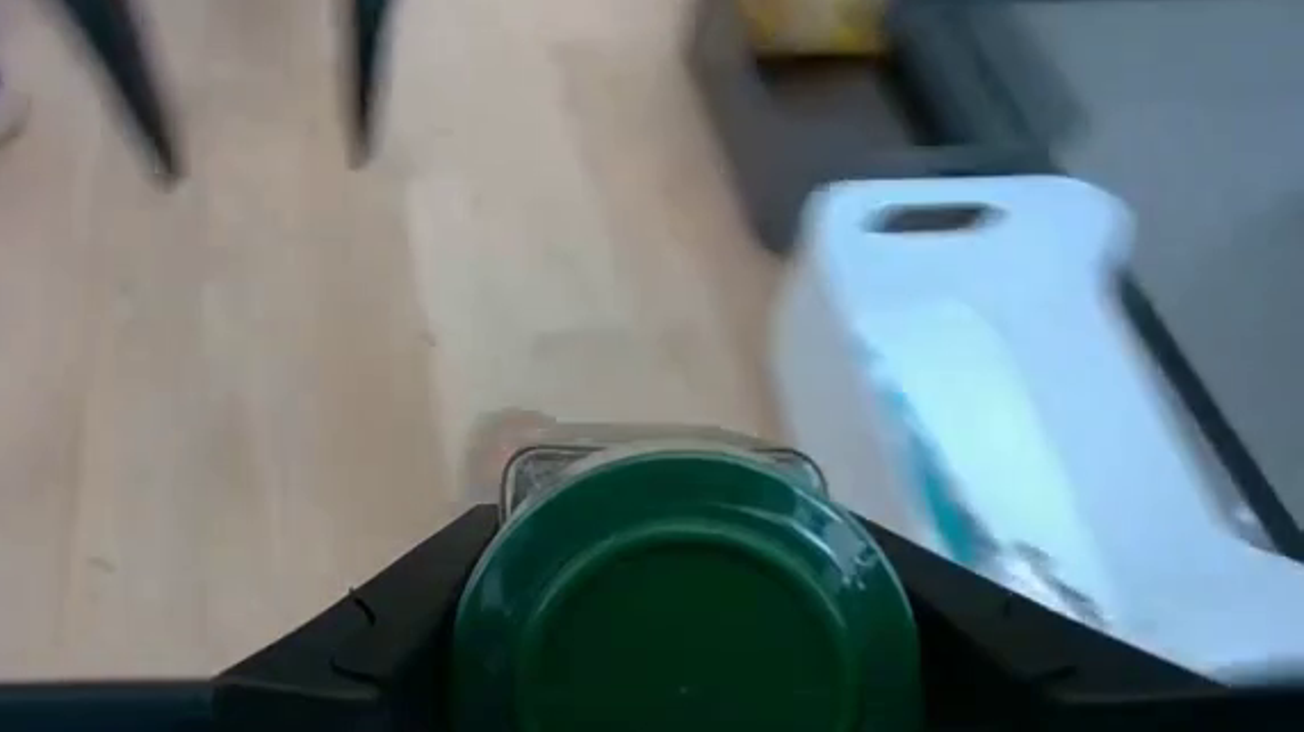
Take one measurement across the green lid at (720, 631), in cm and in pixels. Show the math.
Actual size ≈ 4.3 cm
Edges: (454, 631), (913, 631)
Size in the image = 913 − 454 = 459 px
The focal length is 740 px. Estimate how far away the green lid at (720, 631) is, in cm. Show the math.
Depth = focal length × actual size ÷ size in the image = 740 × 4.3 ÷ 459 = 6.9 cm
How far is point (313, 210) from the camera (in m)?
0.36
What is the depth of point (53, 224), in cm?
33.5
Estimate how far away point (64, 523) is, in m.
0.28
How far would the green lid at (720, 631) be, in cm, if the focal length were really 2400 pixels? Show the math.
Depth = focal length × actual size ÷ size in the image = 2400 × 4.3 ÷ 459 = 22.5 cm
